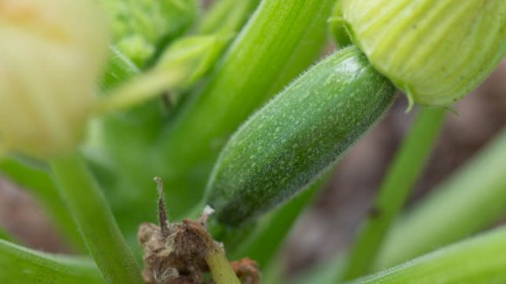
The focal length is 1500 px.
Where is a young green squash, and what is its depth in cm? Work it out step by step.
Position in the image: (297, 137)
Opposite edges: (215, 209), (372, 68)
Apparent size = sqrt((372 - 215)^2 + (209 - 68)^2) = 211 px
Real size: about 7.1 cm
Depth = focal length * real size / apparent size = 1500 * 7.1 / 211 = 50.5 cm
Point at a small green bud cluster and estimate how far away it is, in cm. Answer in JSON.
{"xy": [149, 5], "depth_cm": 55.0}
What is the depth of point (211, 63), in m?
0.55
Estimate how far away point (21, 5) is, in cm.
38.8
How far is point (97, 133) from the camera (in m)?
0.61
